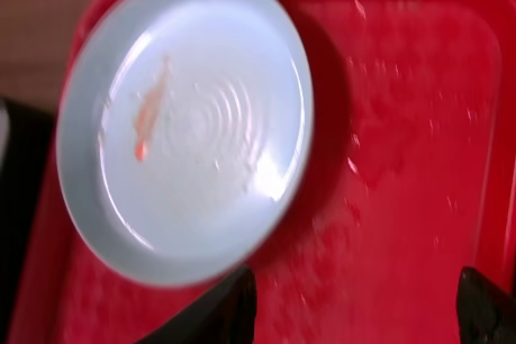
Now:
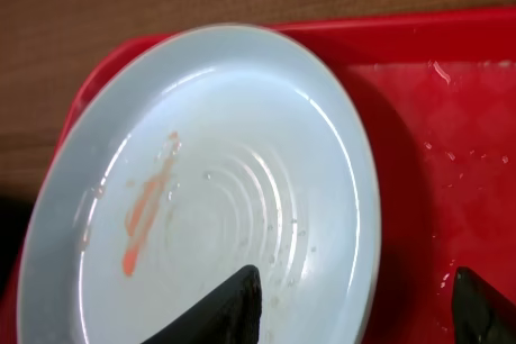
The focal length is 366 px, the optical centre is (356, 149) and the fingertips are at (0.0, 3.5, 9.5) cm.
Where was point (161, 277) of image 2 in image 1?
[165, 159]
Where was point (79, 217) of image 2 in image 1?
[95, 120]
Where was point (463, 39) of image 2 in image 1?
out of view
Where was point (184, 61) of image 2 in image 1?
out of view
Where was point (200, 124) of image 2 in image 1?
[186, 50]
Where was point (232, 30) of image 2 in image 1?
out of view
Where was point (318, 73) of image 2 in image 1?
[279, 16]
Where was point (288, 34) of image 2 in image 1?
out of view
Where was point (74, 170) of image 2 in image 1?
[86, 84]
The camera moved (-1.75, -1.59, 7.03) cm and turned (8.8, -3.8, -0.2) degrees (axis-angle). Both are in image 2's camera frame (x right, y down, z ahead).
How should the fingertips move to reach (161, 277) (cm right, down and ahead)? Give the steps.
Match in image 1: (165, 159)
Lens distortion: small
Without the rotation = (165, 159) rotated by (-8.8, 3.8, 0.2) degrees = (192, 214)
Shift in y = 214 - 277 = -63 px
Pixels from centre = 214 - 149 = 65 px
Depth = (focal length * move down - pixels from centre * move ahead) / shift = (366 * (-1.59) - 65 * 7.03) / (-63) = (-581.94 - 456.95) / (-63) = -1038.89 / (-63) = 16.5 cm
Right of the camera = (x - centre x) * depth / focal length = (161 - 356) * 16.5 / 366 = -8.8 cm
Down from the camera = (y - centre y) * depth / focal length = (277 - 149) * 16.5 / 366 = 5.8 cm
Offset = (right, down, depth) - fingertips = (-8.8, 5.8, 16.5) - (0.0, 3.5, 9.5) = (-8.8, 2.3, 7.0) cm
Between the fingers? no
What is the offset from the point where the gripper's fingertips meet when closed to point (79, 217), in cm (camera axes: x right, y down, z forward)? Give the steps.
Match in image 1: (95, 120)
Lens distortion: small
Without the rotation = (95, 120) rotated by (-8.8, 3.8, 0.2) degrees = (130, 176)
Shift in x = 130 - 79 = 51 px
Pixels from centre = 130 - 356 = -226 px
Depth = (focal length * move right - pixels from centre * move ahead) / shift = (366 * (-1.75) - (-226) * 7.03) / 51 = (-640.5 - (-1588.78)) / 51 = 948.28 / 51 = 18.6 cm
Right of the camera: about -14.3 cm
Down from the camera: about 3.5 cm
Offset = (right, down, depth) - fingertips = (-14.3, 3.5, 18.6) - (0.0, 3.5, 9.5) = (-14.3, 0.0, 9.1) cm
Between the fingers? no
